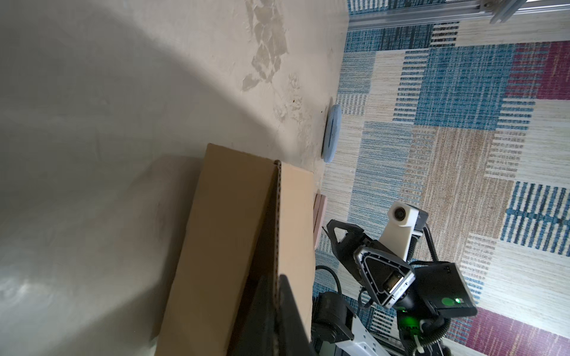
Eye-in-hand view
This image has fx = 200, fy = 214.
The plain brown corrugated cardboard box at x=250, y=220 is the target. How far do I shift sideways and vertically to align? Answer in a sentence.

Shift 0.012 meters to the left and 0.015 meters up.

Give the along-axis distance from the fingertip plane to the plain brown corrugated cardboard box at x=250, y=220. Tell me briefly.

0.028 meters.

